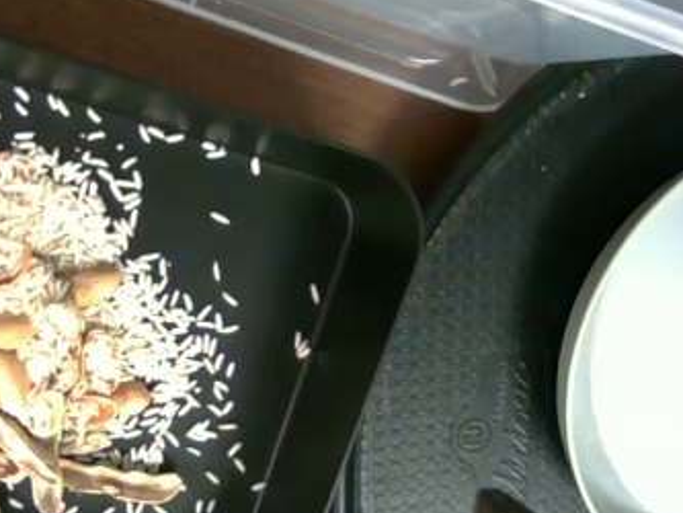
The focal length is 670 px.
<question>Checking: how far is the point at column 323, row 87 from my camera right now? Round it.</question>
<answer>9 inches</answer>
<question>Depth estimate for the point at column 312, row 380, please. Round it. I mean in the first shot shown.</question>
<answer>10 inches</answer>
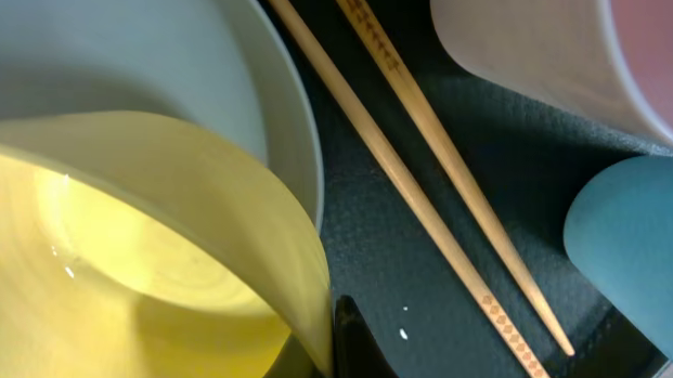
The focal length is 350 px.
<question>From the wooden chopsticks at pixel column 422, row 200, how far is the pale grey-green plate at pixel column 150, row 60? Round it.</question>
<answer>4 inches</answer>
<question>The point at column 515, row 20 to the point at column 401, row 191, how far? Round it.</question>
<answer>3 inches</answer>
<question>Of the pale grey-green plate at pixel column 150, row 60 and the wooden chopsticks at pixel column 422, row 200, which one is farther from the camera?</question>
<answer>The wooden chopsticks</answer>
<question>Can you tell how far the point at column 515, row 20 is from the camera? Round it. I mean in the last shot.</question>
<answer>3 inches</answer>
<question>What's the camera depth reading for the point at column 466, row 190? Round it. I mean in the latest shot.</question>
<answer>6 inches</answer>
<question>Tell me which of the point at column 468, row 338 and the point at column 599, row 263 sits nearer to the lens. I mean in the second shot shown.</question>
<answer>The point at column 599, row 263</answer>
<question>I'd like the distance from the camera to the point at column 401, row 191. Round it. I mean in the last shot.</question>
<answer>6 inches</answer>
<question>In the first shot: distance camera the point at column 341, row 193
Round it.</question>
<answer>9 inches</answer>
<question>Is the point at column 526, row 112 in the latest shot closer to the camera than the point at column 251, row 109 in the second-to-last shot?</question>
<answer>Yes</answer>
